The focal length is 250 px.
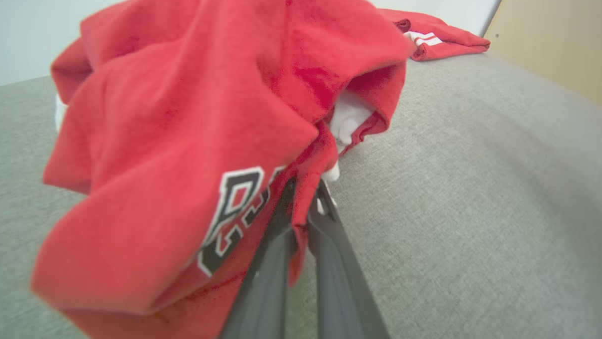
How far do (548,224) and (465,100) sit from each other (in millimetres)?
147

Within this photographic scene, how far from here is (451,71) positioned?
0.305 m

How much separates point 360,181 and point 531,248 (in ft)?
0.374

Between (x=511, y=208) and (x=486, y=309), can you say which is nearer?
(x=486, y=309)

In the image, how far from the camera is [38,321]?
3.31 inches

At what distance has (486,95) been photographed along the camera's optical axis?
0.894ft

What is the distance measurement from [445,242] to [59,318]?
186 mm

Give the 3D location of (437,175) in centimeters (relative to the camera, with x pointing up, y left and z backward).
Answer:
(-0.4, -9.6, -17.1)

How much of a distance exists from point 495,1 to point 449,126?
133.4 centimetres

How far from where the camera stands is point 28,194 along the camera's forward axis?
117 millimetres

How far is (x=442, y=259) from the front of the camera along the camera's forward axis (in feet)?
0.425

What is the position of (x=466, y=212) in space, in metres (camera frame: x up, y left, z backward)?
(-0.027, -0.106, -0.153)

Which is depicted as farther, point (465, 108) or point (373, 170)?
point (465, 108)

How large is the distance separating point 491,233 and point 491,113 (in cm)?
16.0

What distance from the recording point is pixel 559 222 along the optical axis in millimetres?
161

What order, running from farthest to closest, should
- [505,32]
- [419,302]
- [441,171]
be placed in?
[505,32] > [441,171] > [419,302]

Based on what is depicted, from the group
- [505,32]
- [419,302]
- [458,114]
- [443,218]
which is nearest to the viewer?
[419,302]

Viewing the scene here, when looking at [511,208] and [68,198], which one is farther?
[511,208]

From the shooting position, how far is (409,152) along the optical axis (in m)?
0.184

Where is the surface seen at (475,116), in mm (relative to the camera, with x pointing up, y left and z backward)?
(53, -172, -236)

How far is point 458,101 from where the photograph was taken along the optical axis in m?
0.251

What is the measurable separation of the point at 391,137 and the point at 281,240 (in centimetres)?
15.0

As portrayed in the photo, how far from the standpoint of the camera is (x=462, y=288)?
0.121 metres
